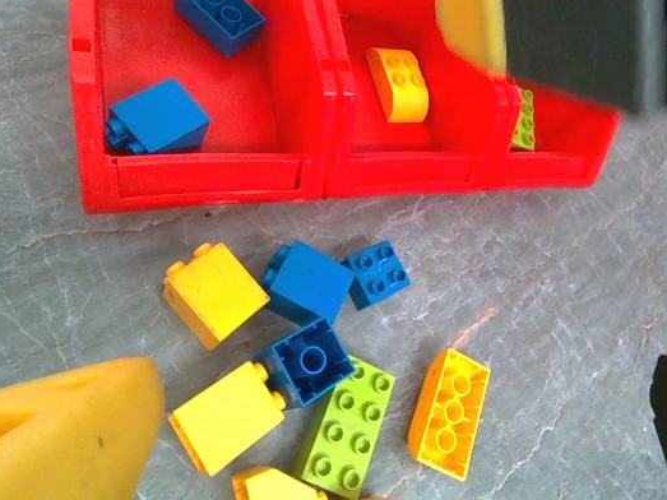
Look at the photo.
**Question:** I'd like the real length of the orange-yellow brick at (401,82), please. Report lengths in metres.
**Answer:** 0.059m.

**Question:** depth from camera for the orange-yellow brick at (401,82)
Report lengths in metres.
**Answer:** 0.369m.

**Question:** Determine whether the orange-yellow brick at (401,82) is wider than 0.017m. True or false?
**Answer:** True.

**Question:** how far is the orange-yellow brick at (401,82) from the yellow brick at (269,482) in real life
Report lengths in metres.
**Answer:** 0.264m.

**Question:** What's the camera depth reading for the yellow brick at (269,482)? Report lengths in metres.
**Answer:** 0.220m.

